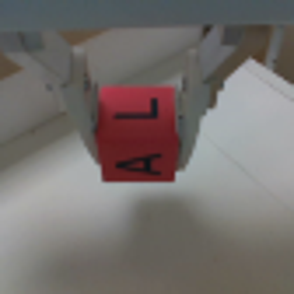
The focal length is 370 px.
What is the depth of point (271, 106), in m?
0.283
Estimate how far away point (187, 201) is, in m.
0.237
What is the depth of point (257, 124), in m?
0.274
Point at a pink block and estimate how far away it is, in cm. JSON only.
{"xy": [138, 134], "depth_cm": 17.0}
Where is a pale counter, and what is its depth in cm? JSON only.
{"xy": [148, 236], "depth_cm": 22.4}
